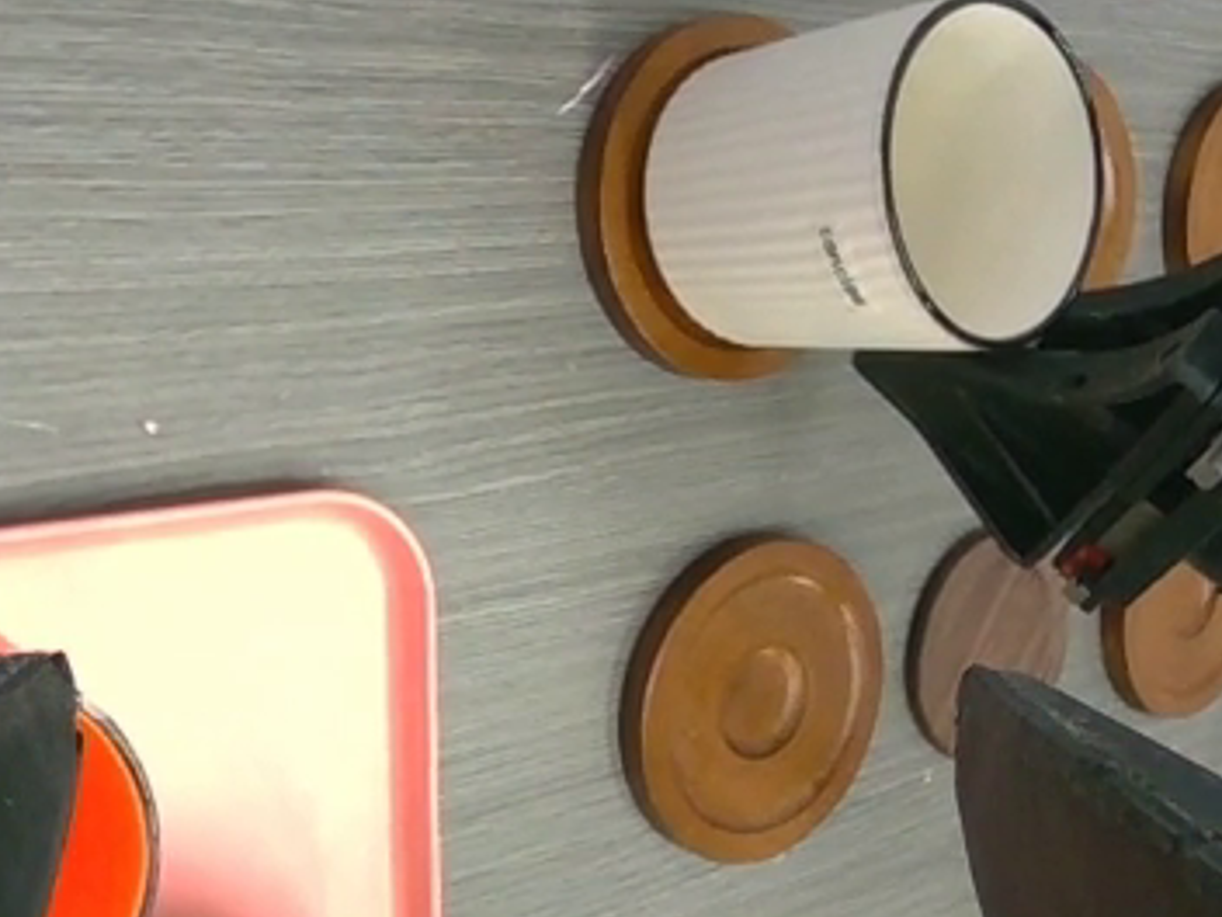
> I'm wondering whether the white mug at pixel (876, 178) is less wide than 0.2m. True or false?
true
> In the real world, how long is the white mug at pixel (876, 178) in m? Digits only.
0.122
> Depth estimate for the pink tray, please. In m, please. Digits only.
0.385
